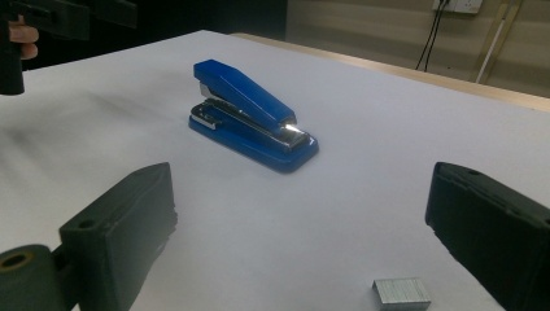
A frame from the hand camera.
Pixel x=354, y=287 is at a depth of 14.9 cm.
Measured from the camera, the closer of pixel x=430, y=149 and the staple block at x=401, y=293 is the staple block at x=401, y=293.
As the crow flies, pixel x=430, y=149 to the staple block at x=401, y=293 is 14.9 cm.
The depth at pixel x=166, y=189 is 8.3 cm.
The distance from the camera to pixel x=188, y=149 is 25.6 cm.
